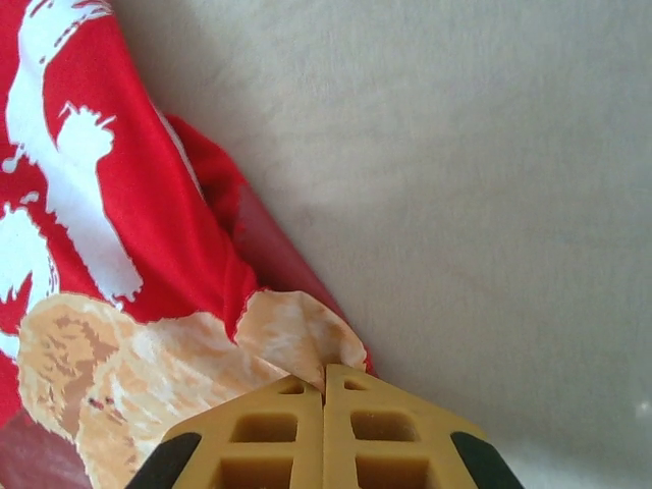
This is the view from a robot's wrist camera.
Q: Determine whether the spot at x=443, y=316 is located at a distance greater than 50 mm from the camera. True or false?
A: true
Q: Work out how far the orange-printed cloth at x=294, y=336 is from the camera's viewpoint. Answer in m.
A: Close to 0.084 m.
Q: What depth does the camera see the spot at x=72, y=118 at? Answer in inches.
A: The depth is 3.5 in.
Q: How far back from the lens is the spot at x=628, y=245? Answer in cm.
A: Looks like 6.9 cm.
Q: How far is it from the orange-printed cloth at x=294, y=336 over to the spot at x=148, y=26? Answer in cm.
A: Estimated: 8.5 cm.
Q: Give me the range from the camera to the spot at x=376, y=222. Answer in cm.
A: Close to 8.7 cm.
